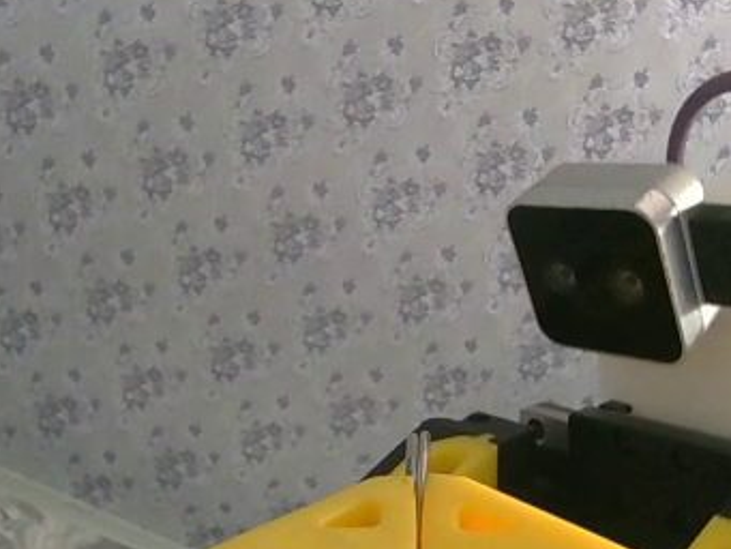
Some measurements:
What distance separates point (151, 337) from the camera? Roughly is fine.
~739 mm.
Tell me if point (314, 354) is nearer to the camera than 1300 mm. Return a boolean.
True
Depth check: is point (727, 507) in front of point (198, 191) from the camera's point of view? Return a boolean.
True
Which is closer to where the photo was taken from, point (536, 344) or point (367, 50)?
Point (367, 50).
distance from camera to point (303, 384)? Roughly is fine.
~747 mm.
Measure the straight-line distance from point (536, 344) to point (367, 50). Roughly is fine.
~284 mm.
